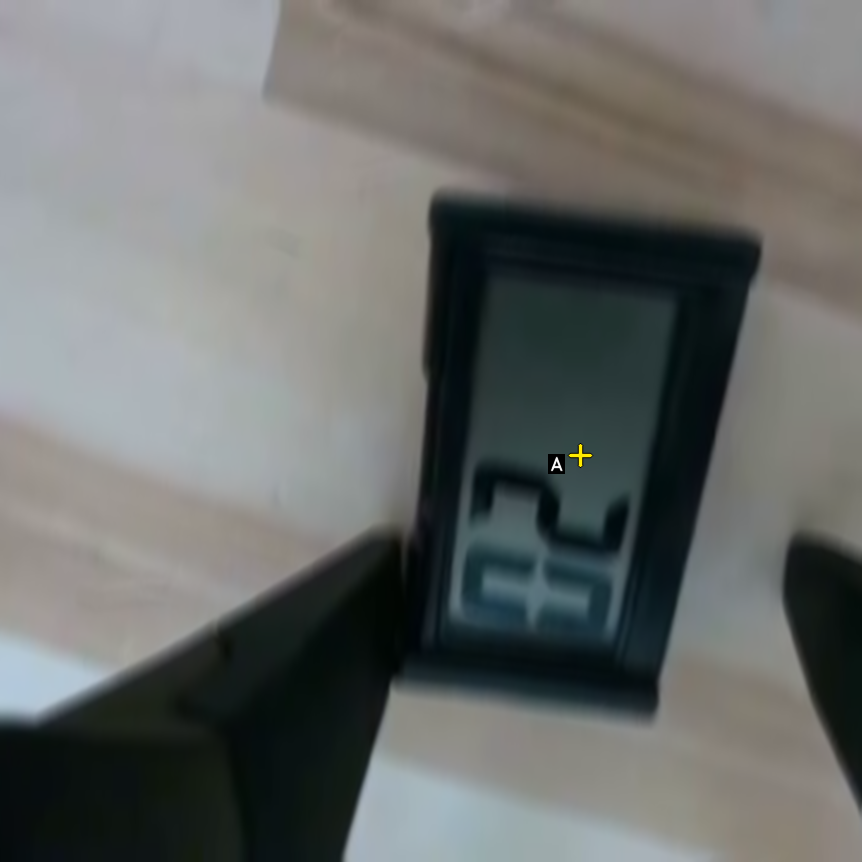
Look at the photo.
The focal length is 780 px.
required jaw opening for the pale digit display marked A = 4 cm
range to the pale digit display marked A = 10 cm
